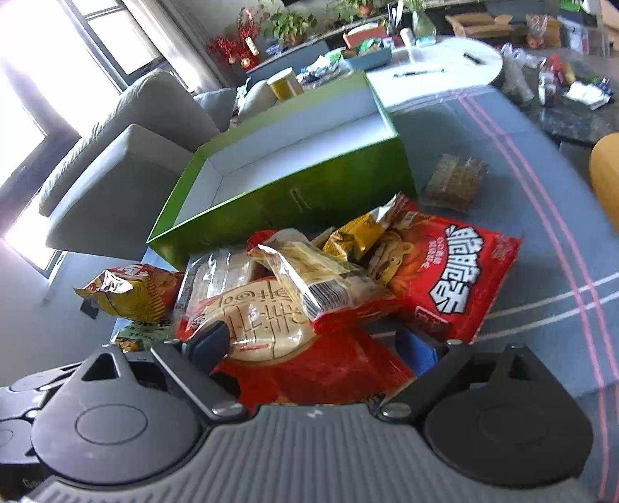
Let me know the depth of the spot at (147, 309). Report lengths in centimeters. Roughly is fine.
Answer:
~22 cm
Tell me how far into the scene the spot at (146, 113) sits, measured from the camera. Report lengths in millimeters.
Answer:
~402 mm
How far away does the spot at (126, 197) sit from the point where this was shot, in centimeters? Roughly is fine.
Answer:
~45 cm
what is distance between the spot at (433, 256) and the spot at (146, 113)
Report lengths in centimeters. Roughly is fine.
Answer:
~51 cm
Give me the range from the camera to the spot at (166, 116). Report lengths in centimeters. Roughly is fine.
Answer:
~43 cm
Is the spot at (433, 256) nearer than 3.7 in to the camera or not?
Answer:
no
